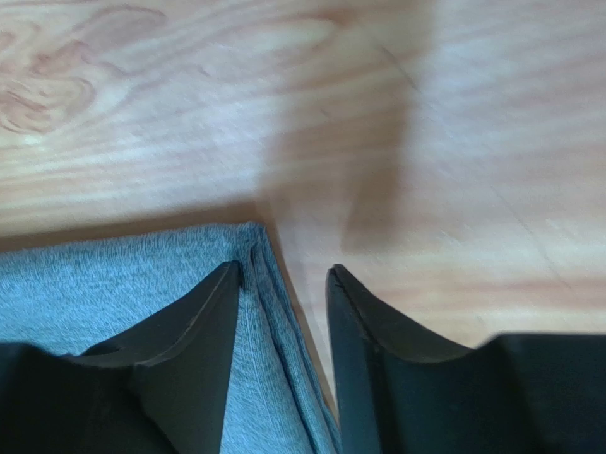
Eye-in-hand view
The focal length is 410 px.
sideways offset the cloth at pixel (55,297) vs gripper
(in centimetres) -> 10 left
